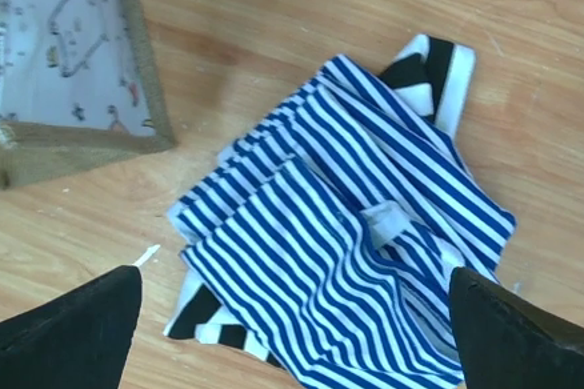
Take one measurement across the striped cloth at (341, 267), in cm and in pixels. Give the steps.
Real span ~ 16.8 cm
Edges: (265, 347), (454, 150)
Span in the image = sqrt((454 - 265)**2 + (347 - 150)**2) = 273 px
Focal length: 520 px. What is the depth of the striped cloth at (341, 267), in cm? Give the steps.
Distance = focal length * real span / span in the image = 520 * 16.8 / 273 = 32.0 cm
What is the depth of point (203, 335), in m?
0.356
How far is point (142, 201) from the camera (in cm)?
36.7
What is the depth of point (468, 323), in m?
0.131
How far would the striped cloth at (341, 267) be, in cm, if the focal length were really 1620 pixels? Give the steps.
Distance = focal length * real span / span in the image = 1620 * 16.8 / 273 = 99.7 cm
